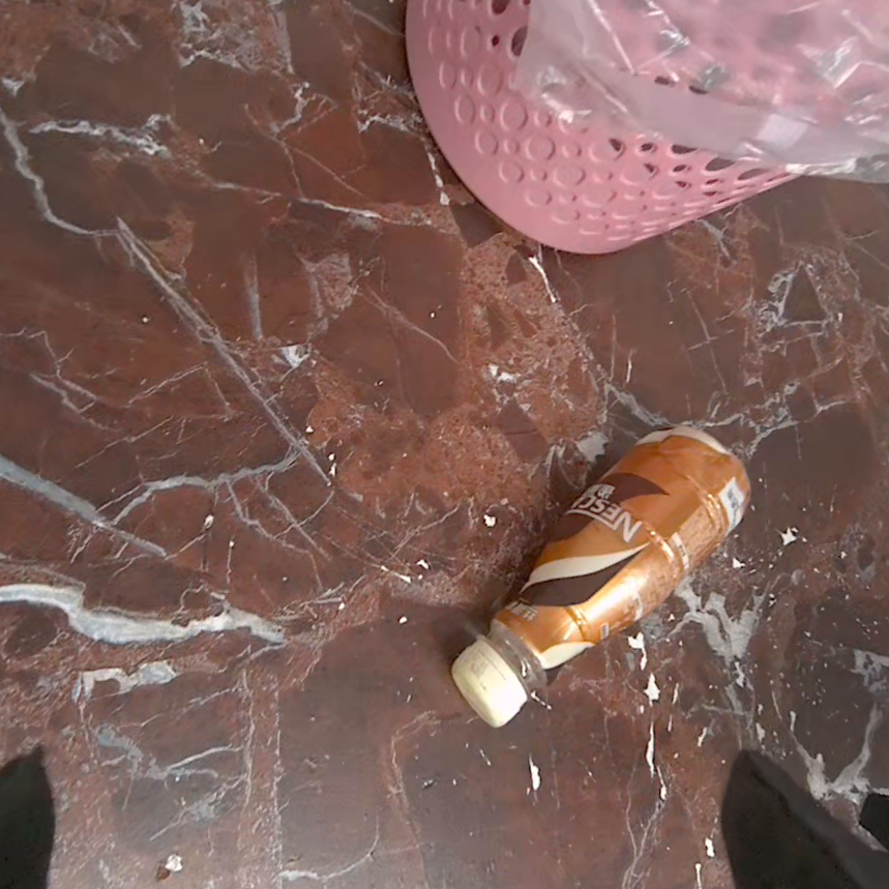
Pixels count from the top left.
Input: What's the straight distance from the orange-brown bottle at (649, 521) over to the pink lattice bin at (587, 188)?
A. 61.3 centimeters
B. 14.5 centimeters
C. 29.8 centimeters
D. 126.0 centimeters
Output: B. 14.5 centimeters
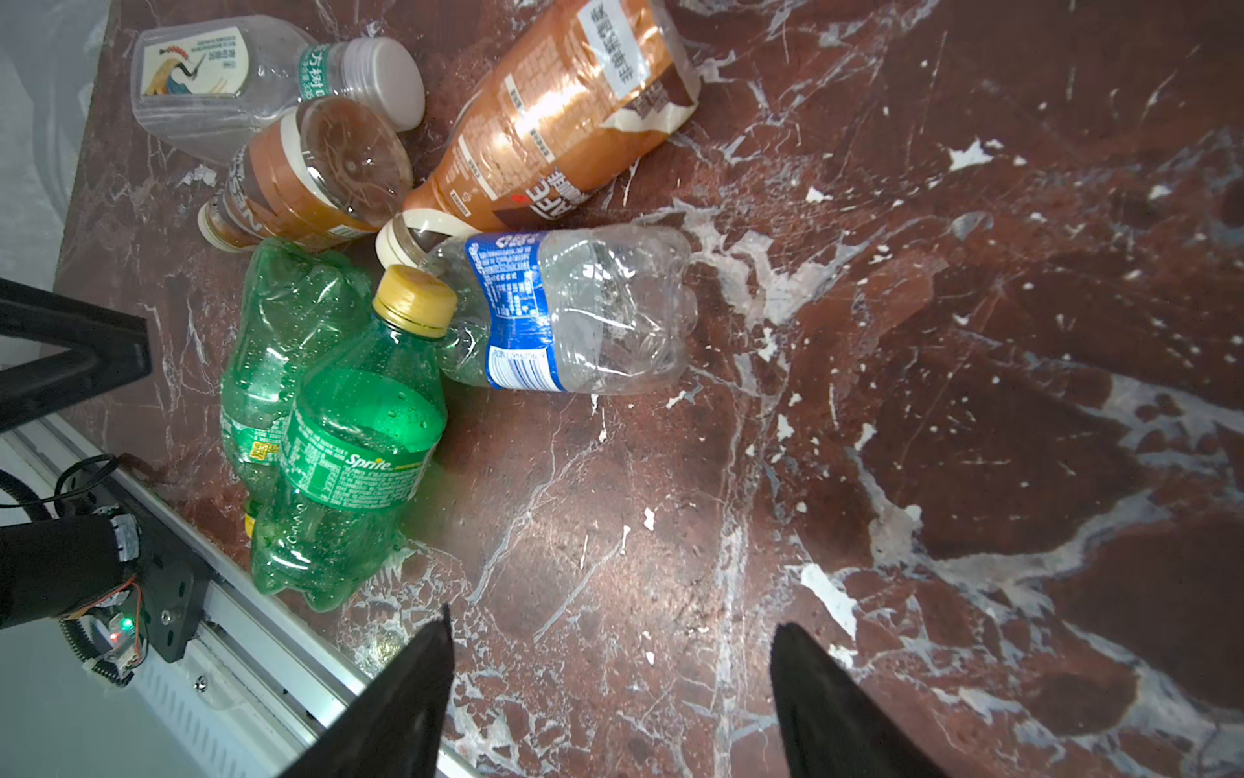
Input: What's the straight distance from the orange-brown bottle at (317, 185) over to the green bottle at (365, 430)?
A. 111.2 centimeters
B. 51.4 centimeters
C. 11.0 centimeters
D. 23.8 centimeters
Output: C. 11.0 centimeters
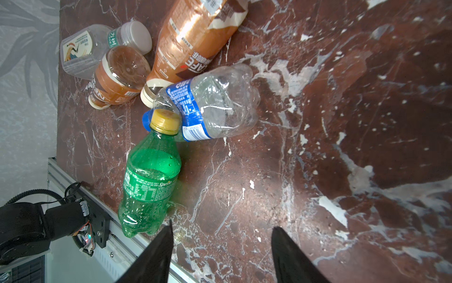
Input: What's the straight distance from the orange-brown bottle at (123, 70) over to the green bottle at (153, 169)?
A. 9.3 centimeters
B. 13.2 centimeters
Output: B. 13.2 centimeters
